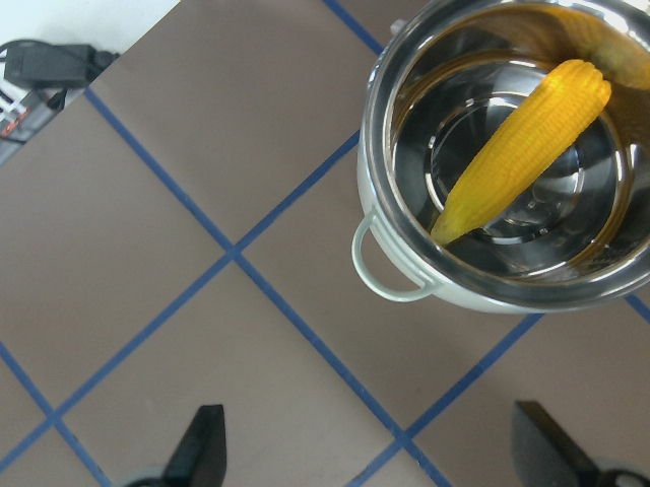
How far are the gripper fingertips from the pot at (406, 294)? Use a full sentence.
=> Measured from the fingertips, the pot at (406, 294) is 6.8 inches away.
